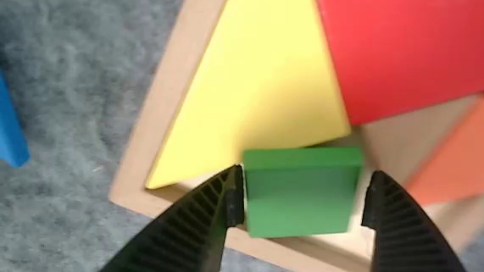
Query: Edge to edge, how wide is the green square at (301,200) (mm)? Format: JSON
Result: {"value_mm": 38}
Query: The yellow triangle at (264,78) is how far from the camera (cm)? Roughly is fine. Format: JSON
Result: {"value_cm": 12}
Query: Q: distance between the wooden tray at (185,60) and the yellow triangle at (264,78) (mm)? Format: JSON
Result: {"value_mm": 24}
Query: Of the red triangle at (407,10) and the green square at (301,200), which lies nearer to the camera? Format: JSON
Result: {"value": "red triangle"}
